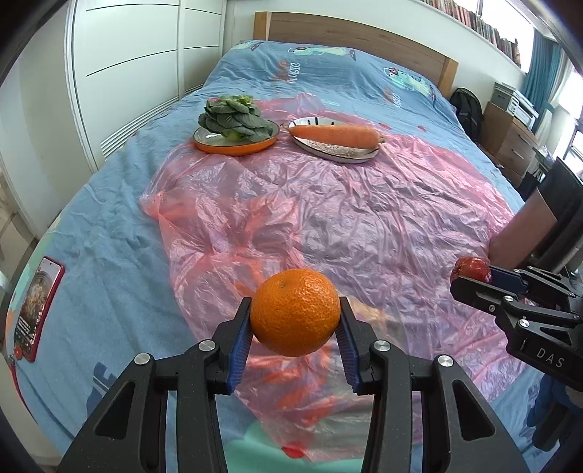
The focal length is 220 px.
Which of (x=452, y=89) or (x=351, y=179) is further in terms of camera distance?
(x=452, y=89)

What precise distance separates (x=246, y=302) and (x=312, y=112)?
1.790ft

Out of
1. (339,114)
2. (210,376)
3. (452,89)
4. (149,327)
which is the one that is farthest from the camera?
(452,89)

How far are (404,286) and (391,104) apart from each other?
98.9 cm

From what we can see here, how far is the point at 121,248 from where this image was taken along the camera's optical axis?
217 mm

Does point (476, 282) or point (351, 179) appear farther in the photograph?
point (351, 179)

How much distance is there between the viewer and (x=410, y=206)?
307 mm

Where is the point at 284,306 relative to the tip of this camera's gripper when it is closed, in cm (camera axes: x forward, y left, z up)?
(-3.9, 0.3, 0.9)

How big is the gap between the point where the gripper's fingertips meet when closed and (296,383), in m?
0.082

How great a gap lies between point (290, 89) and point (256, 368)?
0.928 metres

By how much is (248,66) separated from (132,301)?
1129 millimetres

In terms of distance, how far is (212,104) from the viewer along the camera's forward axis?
32.8 centimetres

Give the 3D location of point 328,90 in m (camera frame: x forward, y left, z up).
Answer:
(0.794, -0.156, 0.677)

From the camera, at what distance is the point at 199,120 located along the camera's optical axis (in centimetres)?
35.0

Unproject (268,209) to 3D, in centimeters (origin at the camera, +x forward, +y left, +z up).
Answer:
(26.5, 2.9, 4.4)

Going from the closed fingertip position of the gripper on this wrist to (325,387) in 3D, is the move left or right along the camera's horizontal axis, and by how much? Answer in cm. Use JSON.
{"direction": "right", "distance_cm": 2.8}

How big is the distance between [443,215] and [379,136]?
0.227 metres

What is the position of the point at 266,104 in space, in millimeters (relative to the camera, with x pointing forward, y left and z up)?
(475, 65, 351)

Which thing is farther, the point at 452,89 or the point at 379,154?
the point at 452,89

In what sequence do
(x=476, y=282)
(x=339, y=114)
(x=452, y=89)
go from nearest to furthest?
(x=476, y=282), (x=339, y=114), (x=452, y=89)

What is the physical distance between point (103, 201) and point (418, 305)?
0.474 metres

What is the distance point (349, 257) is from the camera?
0.791 feet

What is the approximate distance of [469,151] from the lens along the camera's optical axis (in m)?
0.676

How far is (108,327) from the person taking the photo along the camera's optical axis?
0.160 meters

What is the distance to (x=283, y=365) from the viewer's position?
0.166m

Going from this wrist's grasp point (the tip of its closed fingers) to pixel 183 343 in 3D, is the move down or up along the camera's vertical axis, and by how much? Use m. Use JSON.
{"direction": "down", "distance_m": 0.051}

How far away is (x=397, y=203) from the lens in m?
0.305
